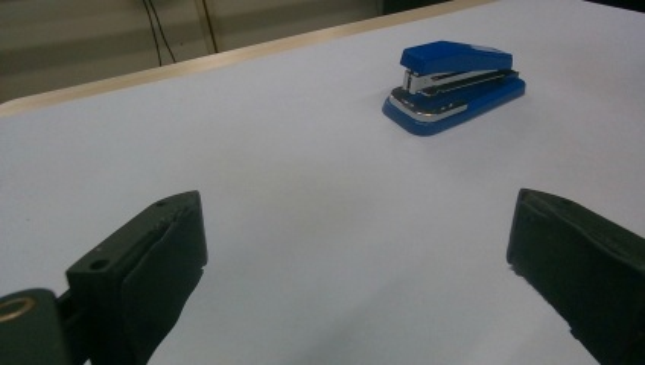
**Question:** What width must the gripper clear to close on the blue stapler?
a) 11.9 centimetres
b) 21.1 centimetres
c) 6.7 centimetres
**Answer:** c

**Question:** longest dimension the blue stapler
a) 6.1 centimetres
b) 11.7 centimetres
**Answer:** b

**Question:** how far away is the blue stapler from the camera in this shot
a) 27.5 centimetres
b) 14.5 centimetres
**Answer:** a

